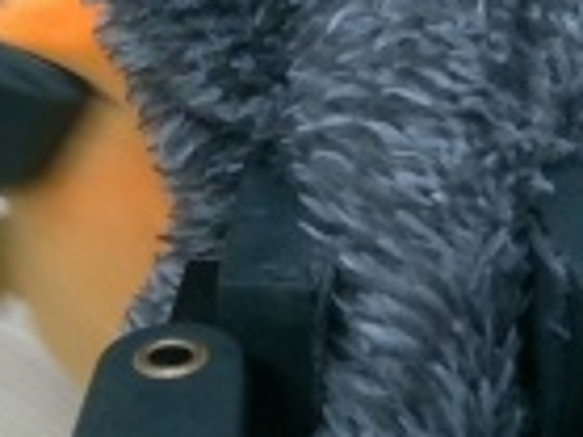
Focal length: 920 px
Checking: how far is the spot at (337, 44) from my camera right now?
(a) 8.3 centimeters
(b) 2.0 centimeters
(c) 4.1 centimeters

a

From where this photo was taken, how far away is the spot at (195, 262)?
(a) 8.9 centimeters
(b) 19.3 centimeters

a

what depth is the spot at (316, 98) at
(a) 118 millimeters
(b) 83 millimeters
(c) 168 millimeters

b

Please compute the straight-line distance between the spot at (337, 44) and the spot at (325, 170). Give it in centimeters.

1.2 centimeters

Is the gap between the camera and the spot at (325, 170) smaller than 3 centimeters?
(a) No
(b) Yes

a

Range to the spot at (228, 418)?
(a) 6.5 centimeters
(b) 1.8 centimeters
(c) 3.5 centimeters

a

